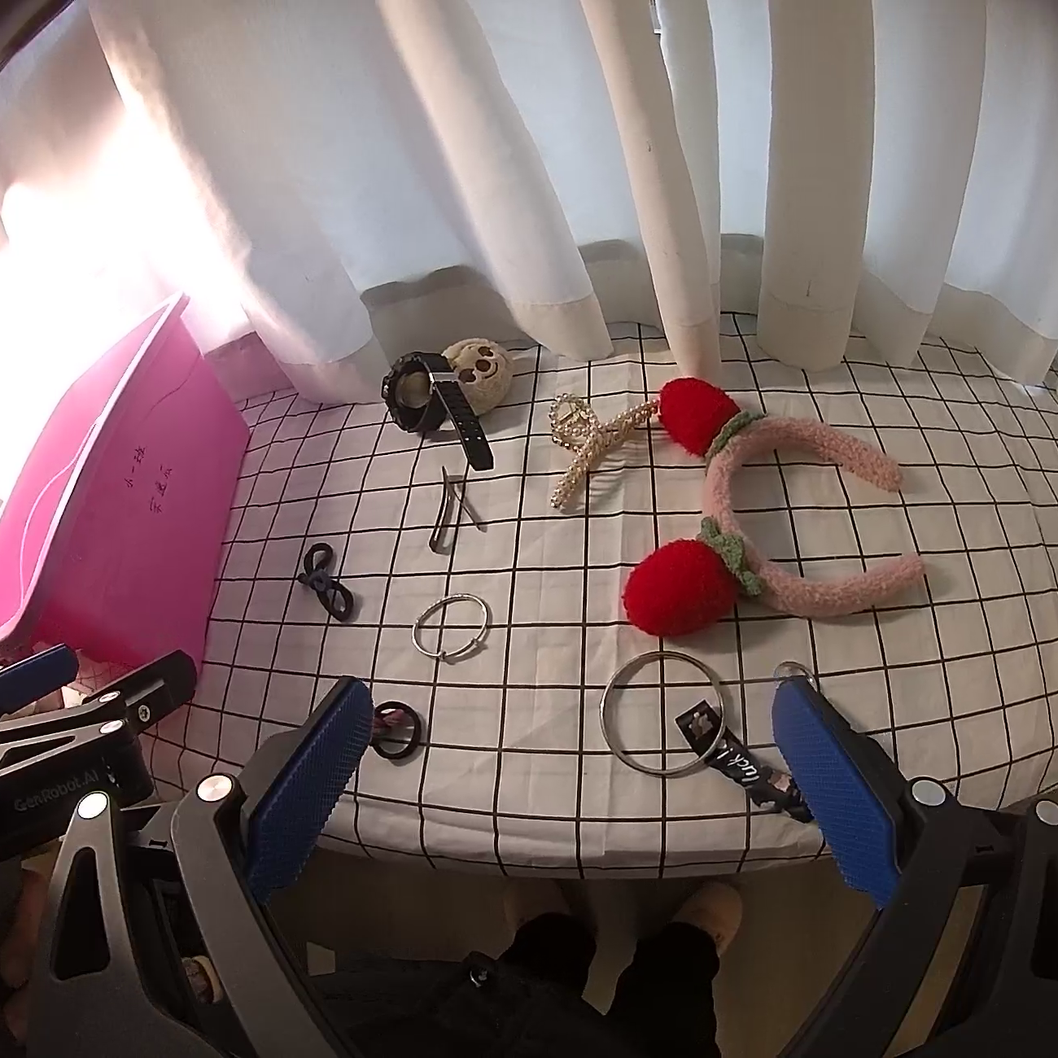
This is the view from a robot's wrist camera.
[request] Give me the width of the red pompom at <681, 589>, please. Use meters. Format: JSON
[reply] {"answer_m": 0.062}
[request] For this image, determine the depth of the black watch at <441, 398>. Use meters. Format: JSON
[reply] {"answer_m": 0.350}
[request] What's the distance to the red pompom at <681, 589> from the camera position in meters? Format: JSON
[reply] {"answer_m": 0.272}
